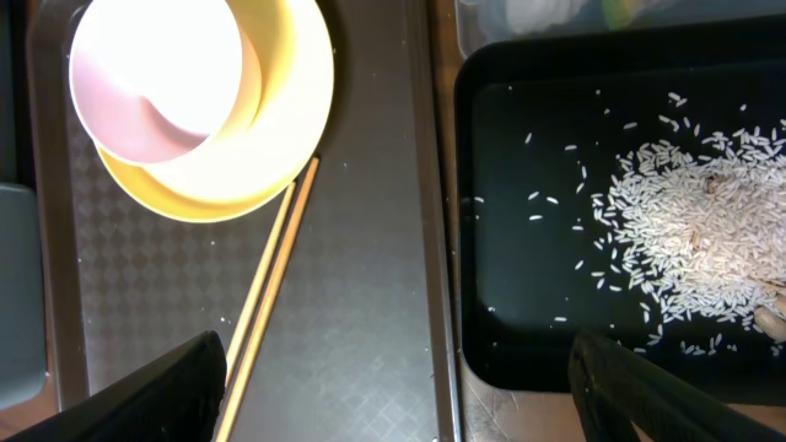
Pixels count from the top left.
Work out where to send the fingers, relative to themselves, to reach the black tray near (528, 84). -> right by 8.4 centimeters / up by 4.6 centimeters / forward by 18.4 centimeters
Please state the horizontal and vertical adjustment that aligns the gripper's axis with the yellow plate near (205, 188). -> left by 13.3 centimeters / down by 2.7 centimeters
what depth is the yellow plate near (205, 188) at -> 28.5 centimeters
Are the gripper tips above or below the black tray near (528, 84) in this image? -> below
